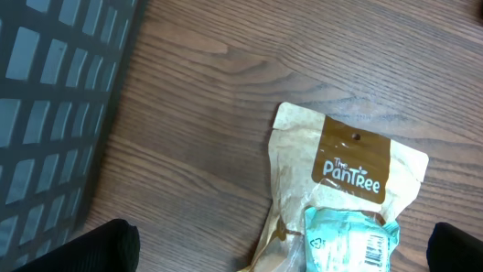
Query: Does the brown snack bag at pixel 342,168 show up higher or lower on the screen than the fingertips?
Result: Higher
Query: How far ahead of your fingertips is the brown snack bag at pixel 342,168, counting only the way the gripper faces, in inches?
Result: About 5.8 inches
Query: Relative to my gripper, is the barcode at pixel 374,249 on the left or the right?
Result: Right
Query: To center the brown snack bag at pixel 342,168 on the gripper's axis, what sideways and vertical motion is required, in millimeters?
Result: 57 millimeters right and 69 millimeters down
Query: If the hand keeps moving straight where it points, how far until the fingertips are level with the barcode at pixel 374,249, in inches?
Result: About 4.0 inches
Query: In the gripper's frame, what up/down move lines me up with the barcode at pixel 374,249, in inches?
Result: 4.5 inches down
